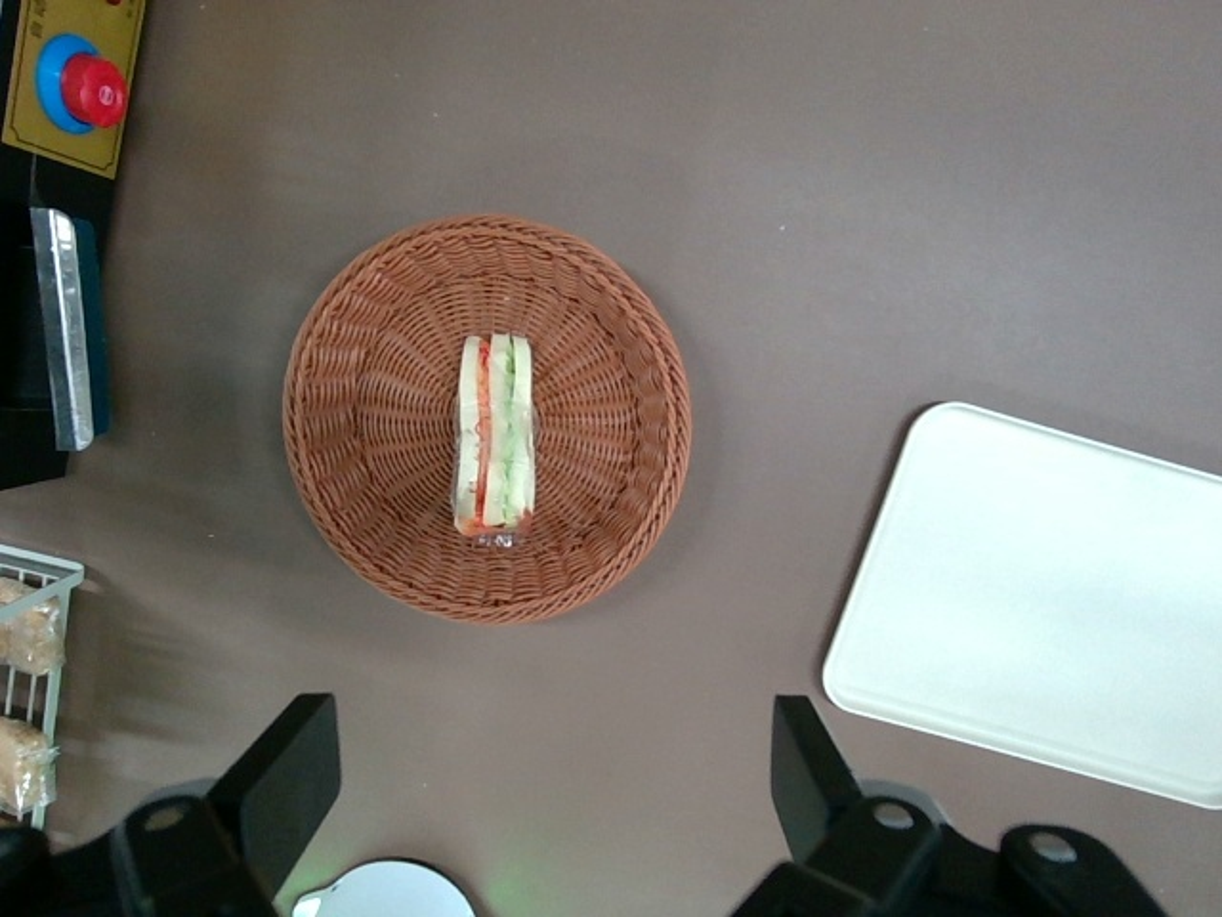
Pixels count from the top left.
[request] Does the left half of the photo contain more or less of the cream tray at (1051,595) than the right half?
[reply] less
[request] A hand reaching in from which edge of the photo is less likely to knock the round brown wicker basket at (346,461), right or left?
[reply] right
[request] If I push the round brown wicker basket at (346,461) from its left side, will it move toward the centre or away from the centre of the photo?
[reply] toward the centre
